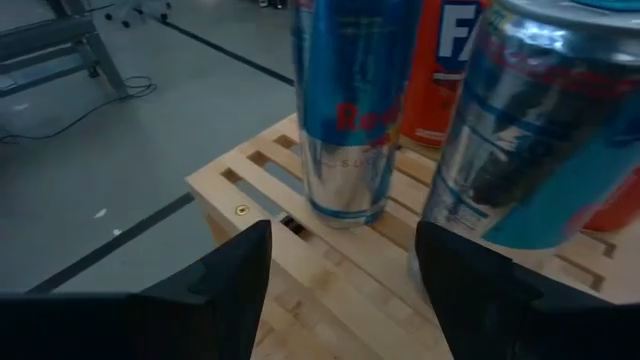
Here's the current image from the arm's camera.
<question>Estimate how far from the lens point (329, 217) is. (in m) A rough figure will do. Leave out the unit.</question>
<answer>0.19</answer>
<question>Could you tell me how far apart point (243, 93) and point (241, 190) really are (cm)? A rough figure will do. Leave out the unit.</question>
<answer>229</answer>
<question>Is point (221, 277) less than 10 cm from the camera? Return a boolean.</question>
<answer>True</answer>
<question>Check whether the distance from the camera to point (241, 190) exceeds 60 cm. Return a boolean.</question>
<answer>False</answer>
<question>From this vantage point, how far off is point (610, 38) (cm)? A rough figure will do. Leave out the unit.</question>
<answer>7</answer>
